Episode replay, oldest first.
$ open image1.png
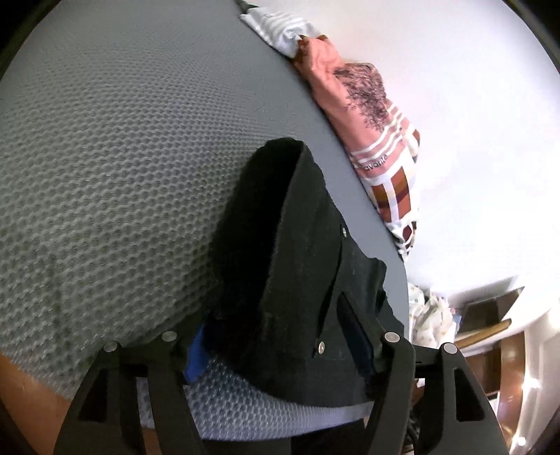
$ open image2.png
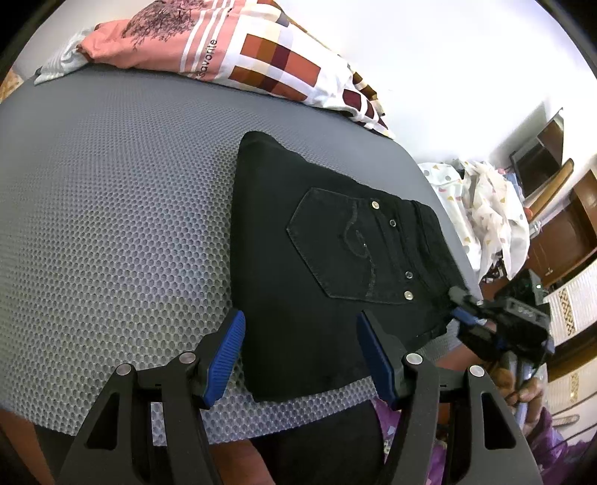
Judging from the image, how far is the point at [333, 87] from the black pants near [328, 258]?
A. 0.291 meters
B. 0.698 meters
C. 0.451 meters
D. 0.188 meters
C. 0.451 meters

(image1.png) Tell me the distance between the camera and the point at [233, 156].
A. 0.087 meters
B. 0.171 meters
B. 0.171 meters

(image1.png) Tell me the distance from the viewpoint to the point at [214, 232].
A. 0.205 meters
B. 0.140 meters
B. 0.140 meters

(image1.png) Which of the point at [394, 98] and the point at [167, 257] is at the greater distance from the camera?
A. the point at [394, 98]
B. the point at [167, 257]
A. the point at [394, 98]

